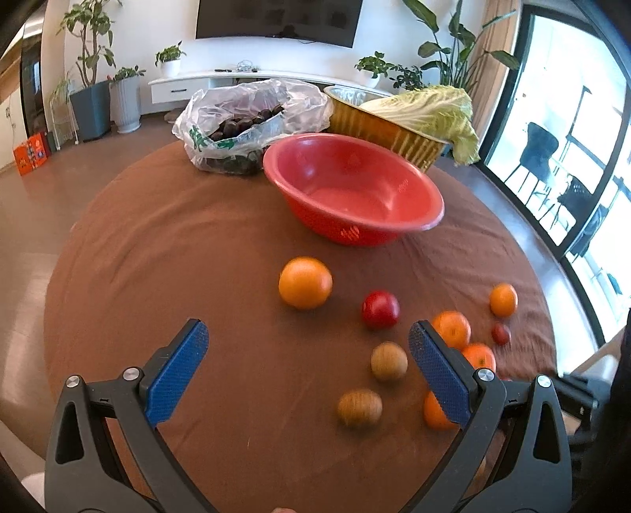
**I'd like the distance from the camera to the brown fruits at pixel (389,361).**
roughly 0.142 m

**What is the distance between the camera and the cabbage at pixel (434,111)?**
roughly 0.284 m

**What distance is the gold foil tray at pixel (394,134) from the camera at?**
roughly 0.297 m

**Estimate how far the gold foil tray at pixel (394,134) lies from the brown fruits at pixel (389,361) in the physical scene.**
roughly 0.291 m

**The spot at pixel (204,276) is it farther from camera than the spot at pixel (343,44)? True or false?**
false

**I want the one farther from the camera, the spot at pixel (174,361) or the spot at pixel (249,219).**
the spot at pixel (249,219)

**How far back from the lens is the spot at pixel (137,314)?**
roughly 0.152 m

